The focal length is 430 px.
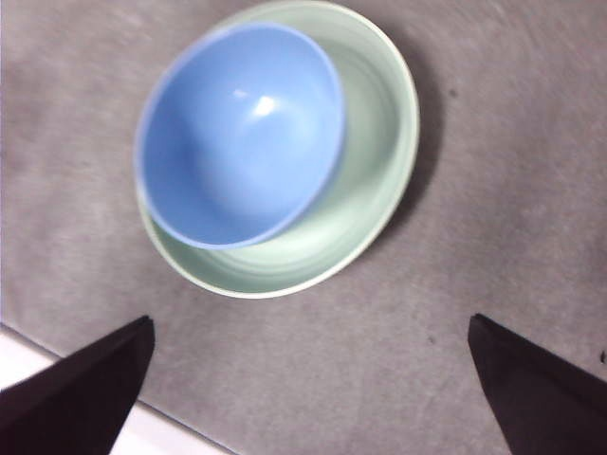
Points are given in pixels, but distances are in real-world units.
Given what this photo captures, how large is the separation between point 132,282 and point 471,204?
0.814 feet

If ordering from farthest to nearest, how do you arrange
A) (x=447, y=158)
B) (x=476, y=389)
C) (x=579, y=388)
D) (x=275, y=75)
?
(x=275, y=75)
(x=447, y=158)
(x=476, y=389)
(x=579, y=388)

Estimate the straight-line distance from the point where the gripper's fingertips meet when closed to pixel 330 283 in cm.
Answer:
14.7

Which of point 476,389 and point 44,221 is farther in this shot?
point 44,221

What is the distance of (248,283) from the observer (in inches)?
10.75

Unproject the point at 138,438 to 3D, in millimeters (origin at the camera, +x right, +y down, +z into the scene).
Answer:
(-120, 148, 300)

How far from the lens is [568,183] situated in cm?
23.0

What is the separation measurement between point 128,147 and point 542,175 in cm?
30.2

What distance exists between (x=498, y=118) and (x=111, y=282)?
11.68 inches

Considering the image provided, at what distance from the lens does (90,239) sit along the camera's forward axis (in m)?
0.350

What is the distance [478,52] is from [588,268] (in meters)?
0.140

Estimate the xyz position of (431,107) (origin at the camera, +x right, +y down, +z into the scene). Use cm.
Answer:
(7.4, -7.4, 26.6)

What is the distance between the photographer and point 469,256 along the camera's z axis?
242 millimetres

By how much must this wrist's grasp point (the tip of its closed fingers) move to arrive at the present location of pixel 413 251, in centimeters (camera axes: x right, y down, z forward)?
(6.0, -1.4, 13.1)

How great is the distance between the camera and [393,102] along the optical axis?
10.50 inches

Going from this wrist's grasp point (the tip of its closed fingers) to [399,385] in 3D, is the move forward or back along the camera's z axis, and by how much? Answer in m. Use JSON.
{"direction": "forward", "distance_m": 0.120}

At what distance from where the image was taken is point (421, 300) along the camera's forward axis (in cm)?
24.7

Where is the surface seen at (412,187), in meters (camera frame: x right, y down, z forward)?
(0.062, -0.024, 0.261)

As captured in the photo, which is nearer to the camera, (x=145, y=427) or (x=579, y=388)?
(x=579, y=388)

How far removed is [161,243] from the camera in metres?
0.287

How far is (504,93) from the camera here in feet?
0.824

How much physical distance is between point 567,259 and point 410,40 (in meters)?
0.165

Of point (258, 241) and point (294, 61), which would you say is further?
point (294, 61)

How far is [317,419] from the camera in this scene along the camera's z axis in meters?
0.257

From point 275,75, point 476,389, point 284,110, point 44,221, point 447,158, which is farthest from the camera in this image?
point 44,221

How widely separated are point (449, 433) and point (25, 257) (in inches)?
14.32

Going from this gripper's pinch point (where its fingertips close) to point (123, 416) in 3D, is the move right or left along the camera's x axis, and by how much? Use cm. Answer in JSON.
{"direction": "left", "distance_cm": 4.8}
